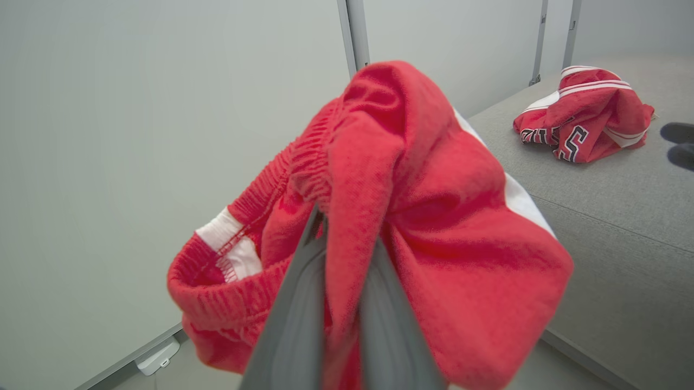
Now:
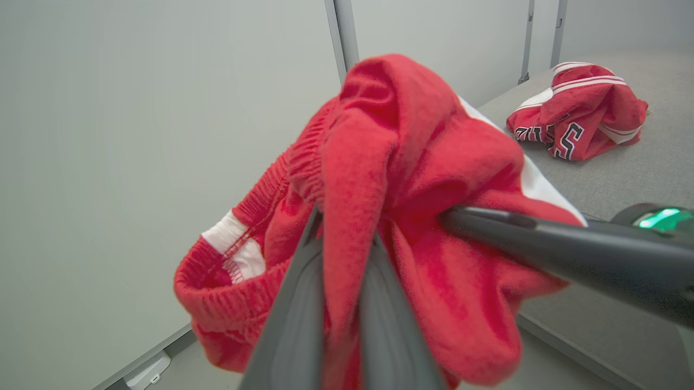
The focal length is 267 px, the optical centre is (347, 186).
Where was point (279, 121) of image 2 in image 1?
[290, 118]
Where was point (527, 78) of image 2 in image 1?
[538, 80]
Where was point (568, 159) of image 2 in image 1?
[572, 161]
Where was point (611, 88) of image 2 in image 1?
[616, 92]
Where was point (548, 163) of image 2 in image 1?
[552, 164]
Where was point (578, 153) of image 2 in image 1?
[582, 156]
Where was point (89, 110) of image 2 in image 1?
[111, 103]
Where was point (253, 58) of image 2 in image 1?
[267, 57]
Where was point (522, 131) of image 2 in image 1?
[528, 133]
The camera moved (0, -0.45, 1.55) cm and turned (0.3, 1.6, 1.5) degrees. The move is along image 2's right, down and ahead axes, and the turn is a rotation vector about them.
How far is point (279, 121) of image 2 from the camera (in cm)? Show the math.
Match in image 1: (290, 118)
Lens distortion: small
With the camera's turn undone = (290, 118) rotated by (-0.3, -1.6, -1.5) degrees = (280, 121)
Parallax in x = 280 - 279 = 1 px, too small to triangulate
Depth ≈ 62.9 cm
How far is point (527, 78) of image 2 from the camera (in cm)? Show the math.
Match in image 1: (538, 80)
Lens distortion: small
With the camera's turn undone = (538, 80) rotated by (-0.3, -1.6, -1.5) degrees = (524, 79)
Parallax in x = 524 - 527 = -3 px, too small to triangulate
Depth ≈ 137.6 cm
